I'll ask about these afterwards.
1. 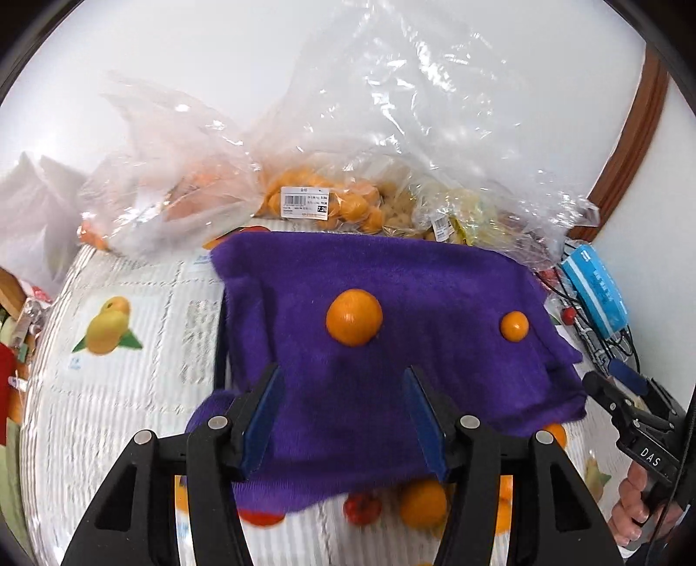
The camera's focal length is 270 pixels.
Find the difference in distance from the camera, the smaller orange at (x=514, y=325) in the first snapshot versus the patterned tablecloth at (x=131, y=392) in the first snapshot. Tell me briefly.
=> Around 8.0 centimetres, I think.
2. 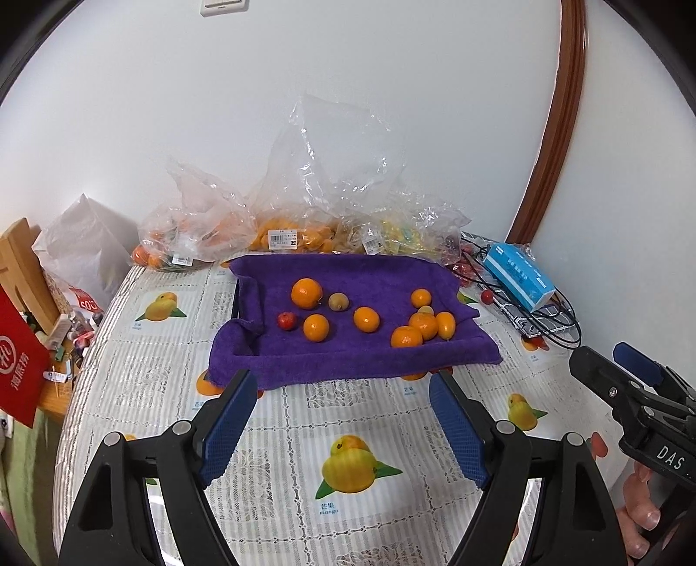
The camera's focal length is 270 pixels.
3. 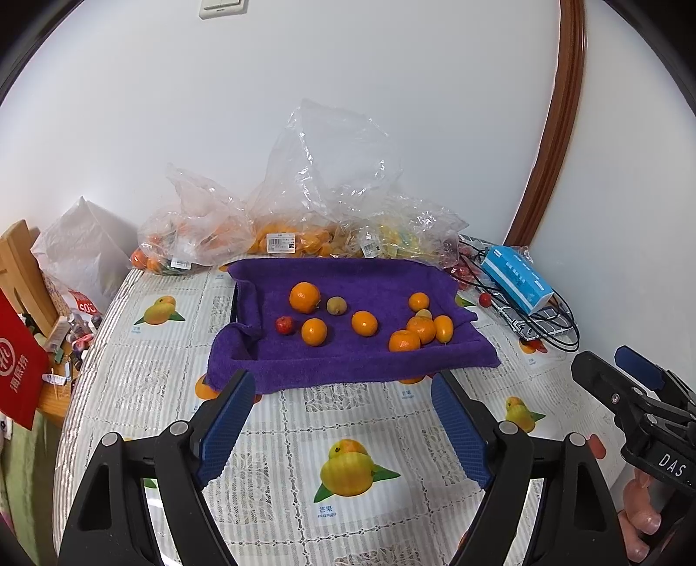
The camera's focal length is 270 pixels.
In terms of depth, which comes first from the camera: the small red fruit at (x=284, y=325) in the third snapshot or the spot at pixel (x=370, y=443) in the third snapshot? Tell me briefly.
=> the spot at pixel (x=370, y=443) in the third snapshot
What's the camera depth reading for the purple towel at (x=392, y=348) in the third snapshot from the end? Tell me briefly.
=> Around 21.6 centimetres.
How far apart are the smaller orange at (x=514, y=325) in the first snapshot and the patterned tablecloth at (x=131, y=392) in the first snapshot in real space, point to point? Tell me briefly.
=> About 35.2 centimetres.
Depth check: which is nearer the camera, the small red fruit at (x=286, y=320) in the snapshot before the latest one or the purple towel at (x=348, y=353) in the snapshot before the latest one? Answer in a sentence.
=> The purple towel is closer to the camera.
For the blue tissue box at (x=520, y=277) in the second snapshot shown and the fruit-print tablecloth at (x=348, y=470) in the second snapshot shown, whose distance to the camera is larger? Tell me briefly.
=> Probably the blue tissue box.
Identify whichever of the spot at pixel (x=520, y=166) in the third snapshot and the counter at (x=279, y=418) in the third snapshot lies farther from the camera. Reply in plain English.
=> The spot at pixel (x=520, y=166) in the third snapshot, by depth.
